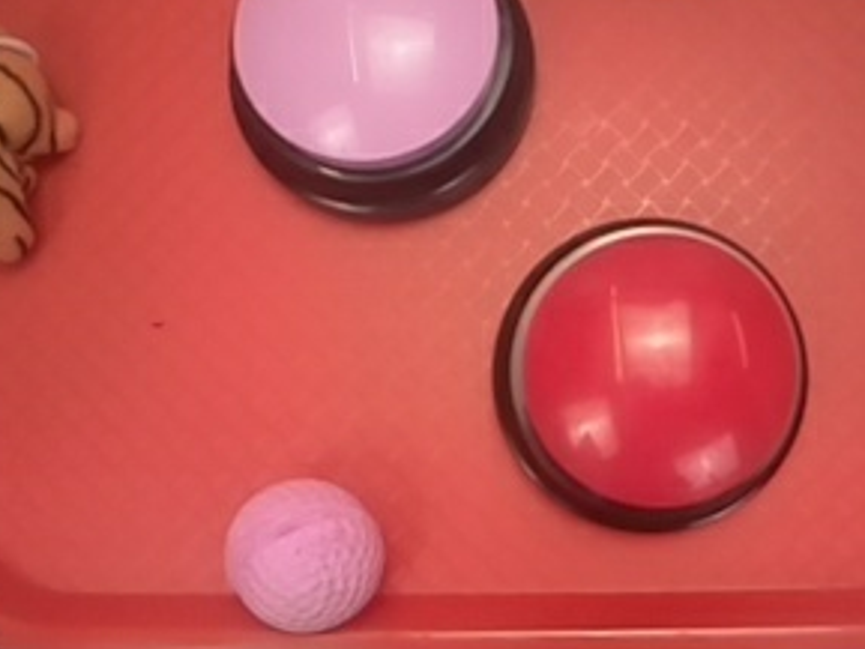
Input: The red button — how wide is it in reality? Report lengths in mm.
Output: 79 millimetres
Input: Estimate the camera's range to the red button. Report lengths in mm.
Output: 247 millimetres
